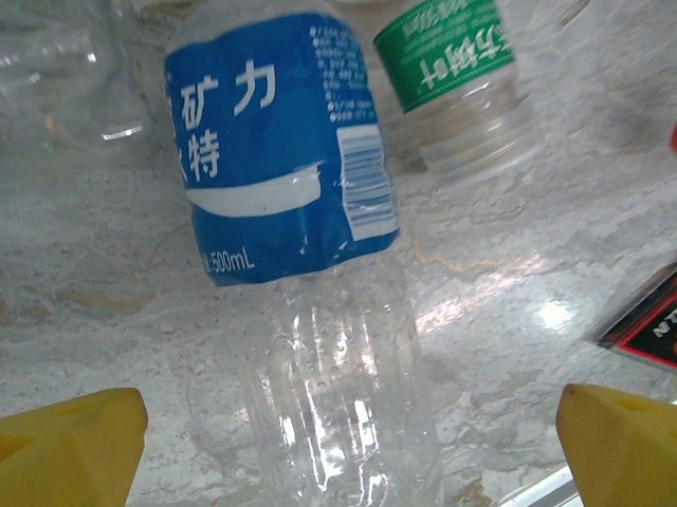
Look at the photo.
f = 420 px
Operator: Horizontally speaking, is the green-labelled bottle at 455,74 between the blue label at 284,158 and the right edge of the image?
Robot: yes
Operator: Rotate the picture so its left edge becomes the top. Is the green-labelled bottle at 455,74 now above or below the blue label at 284,158?
Robot: below
